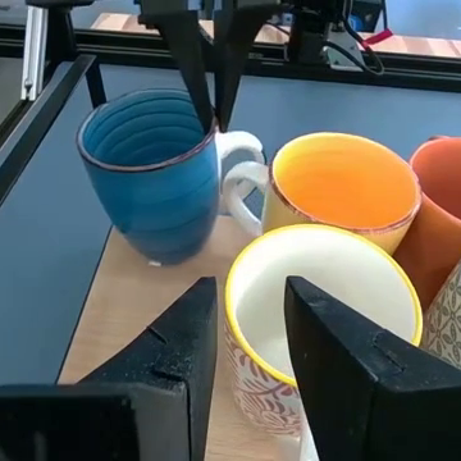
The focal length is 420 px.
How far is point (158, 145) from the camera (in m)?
0.292
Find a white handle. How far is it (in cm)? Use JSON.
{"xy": [242, 173], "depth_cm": 27.7}
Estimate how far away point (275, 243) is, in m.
0.205
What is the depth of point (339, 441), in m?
0.074
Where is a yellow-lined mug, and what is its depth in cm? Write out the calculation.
Pixel: (345, 192)
Edge pixels: (226, 174), (421, 200)
Apparent size = sqrt((421 - 226)^2 + (200 - 174)^2) = 197 px
True size: about 12.0 cm
Distance from the camera = focal length * true size / apparent size = 420 * 12.0 / 197 = 25.6 cm
